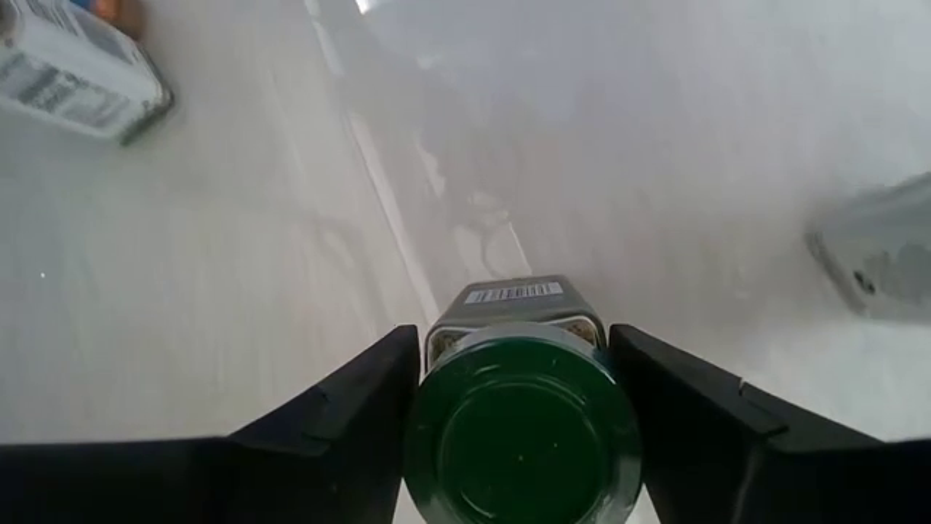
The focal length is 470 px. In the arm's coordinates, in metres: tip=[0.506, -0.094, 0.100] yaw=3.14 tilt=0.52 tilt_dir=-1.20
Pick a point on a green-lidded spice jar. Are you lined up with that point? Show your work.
Green-lidded spice jar: pixel (521, 443)
Going straight down, the gripper lands at: (519, 343)
Gap right in the picture ≈ 0.003 m
Gap up in the picture ≈ -0.016 m
Picture right, in the arm's axes = (cos(yaw), sin(yaw)) = (cos(3.14), sin(3.14)) = (-1.000, 0.002)
Picture up, in the arm's axes = (-sin(yaw), cos(yaw)) = (-0.002, -1.000)
Move = gap right × picture right + gap up × picture up = 0.003 × (-1.000, 0.002) + (-0.016) × (-0.002, -1.000) = (-0.003, 0.016) m
New position = tip + move = (0.506, -0.094) + (-0.003, 0.016) = (0.503, -0.078) m
Length of the move = √((-0.003)² + 0.016²) = 0.016 m
Lined up (within 0.02 m)? 0.016 < 0.02, so yes
